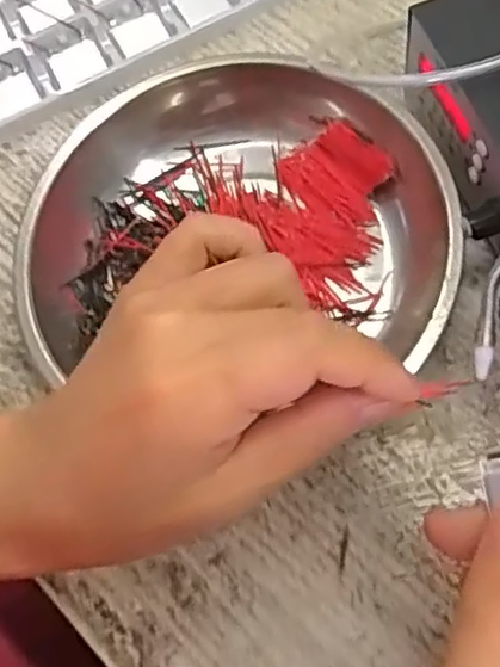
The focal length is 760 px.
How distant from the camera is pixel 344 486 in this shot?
318 mm

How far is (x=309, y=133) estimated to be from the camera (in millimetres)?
360

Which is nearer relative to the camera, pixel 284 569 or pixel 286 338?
pixel 286 338

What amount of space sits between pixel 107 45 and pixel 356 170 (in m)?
0.162

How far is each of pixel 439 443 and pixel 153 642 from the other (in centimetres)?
13.2

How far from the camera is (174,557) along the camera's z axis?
321mm

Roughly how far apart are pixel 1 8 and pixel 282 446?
32.3 cm

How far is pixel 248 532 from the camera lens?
0.319 meters

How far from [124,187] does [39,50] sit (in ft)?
0.341

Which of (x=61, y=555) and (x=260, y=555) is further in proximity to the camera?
(x=260, y=555)

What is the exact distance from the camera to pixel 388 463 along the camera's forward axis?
1.044 ft

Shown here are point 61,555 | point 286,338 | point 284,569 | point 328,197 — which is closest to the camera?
point 286,338

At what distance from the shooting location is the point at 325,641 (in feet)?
0.998

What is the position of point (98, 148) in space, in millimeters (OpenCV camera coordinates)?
(-70, -86, 347)

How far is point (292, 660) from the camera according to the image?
11.98 inches

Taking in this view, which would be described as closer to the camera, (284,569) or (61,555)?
(61,555)

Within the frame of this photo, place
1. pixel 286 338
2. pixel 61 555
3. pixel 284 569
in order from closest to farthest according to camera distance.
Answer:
1. pixel 286 338
2. pixel 61 555
3. pixel 284 569

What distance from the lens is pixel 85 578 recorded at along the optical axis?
32.3cm

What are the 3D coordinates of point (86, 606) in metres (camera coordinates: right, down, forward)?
(-0.061, 0.101, 0.321)

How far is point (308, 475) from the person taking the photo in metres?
0.321

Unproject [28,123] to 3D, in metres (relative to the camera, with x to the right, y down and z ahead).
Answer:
(-0.115, -0.110, 0.390)

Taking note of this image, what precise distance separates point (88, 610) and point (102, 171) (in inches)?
7.19
